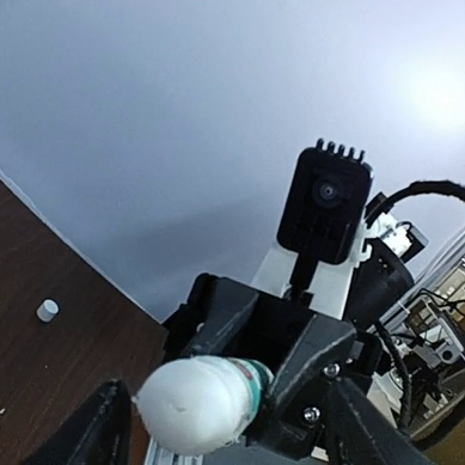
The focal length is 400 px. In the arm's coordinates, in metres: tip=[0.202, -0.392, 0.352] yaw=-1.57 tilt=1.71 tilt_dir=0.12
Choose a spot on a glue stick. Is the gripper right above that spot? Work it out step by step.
Glue stick: pixel (196, 404)
Going straight down, the gripper lands at: (228, 398)
Gap right in the picture: about -0.016 m
Gap up in the picture: about -0.020 m
Picture right, in the arm's axes = (cos(yaw), sin(yaw)) = (cos(-1.57), sin(-1.57)) = (0.001, -1.000)
Picture up, in the arm's axes = (-sin(yaw), cos(yaw)) = (1.000, 0.001)
Move = gap right * picture right + gap up * picture up = -0.016 * (0.001, -1.000) + (-0.020) * (1.000, 0.001) = (-0.020, 0.016) m
Goal = tip + move = (0.202, -0.392) + (-0.020, 0.016) = (0.182, -0.376) m
Length of the move = sqrt((-0.020)^2 + 0.016^2) = 0.026 m
Lined up (within 0.02 m)? 0.026 >= 0.02, so no
